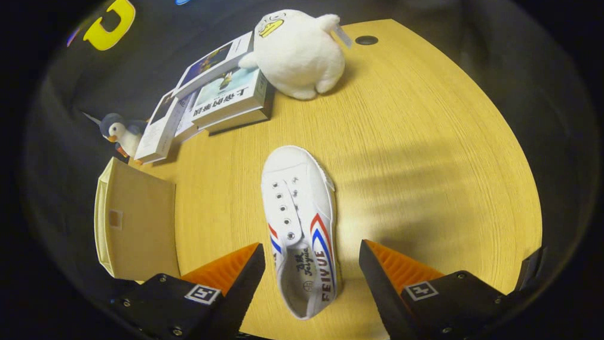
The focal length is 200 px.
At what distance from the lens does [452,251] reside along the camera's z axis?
166mm

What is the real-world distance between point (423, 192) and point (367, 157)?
3.69 inches

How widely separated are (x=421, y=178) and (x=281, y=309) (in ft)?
0.945

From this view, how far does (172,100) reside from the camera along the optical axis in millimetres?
457

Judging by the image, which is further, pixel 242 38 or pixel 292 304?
pixel 242 38

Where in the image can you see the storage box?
[135,223]

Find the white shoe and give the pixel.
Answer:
(300, 227)

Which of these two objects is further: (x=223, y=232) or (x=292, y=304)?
(x=223, y=232)

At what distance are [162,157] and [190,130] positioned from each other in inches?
4.25

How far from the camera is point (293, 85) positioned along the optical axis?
0.301 metres

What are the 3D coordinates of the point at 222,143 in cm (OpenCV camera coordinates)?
(-16.5, -6.1, 37.9)

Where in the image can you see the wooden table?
[431, 172]

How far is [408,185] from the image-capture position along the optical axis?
22.0cm

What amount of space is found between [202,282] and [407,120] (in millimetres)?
309

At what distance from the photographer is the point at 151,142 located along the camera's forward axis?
0.404 meters

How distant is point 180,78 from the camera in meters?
0.598

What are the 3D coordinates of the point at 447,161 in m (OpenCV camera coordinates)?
(0.191, -0.012, 0.207)

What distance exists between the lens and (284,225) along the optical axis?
212 mm

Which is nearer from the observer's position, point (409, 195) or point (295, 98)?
point (409, 195)

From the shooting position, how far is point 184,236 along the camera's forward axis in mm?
336
